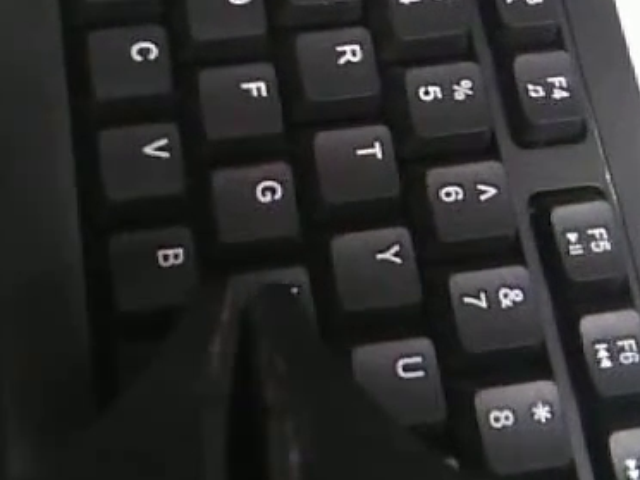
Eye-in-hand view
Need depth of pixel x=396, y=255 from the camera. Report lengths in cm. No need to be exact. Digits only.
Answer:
15
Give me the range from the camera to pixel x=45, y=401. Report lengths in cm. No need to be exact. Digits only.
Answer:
14
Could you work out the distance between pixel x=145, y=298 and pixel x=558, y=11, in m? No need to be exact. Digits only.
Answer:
0.10
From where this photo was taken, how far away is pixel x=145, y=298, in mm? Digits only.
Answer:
144
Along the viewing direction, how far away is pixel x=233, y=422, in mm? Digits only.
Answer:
95
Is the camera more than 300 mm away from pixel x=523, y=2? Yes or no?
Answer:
No
